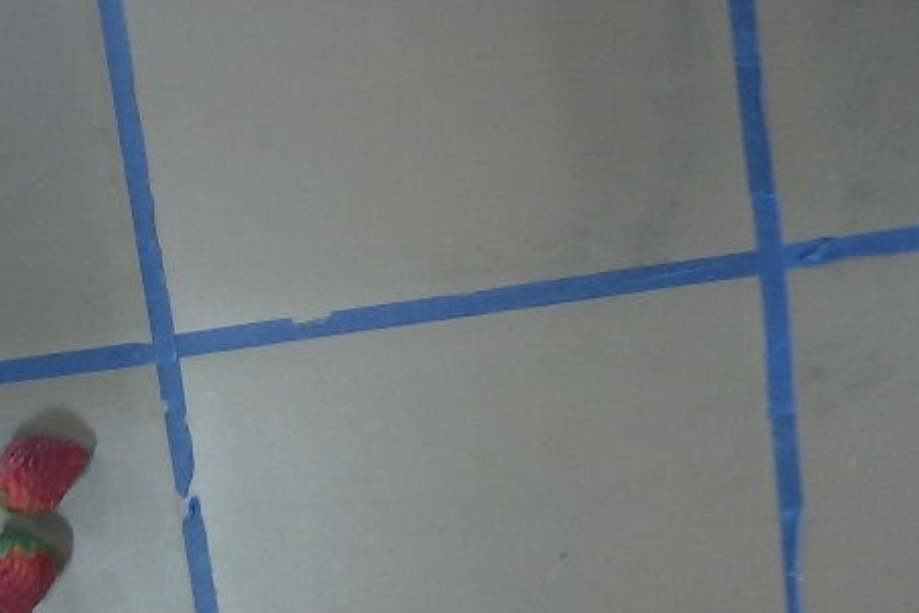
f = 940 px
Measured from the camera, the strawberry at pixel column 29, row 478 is 370 millimetres away.
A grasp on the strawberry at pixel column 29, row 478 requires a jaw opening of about 35 millimetres.
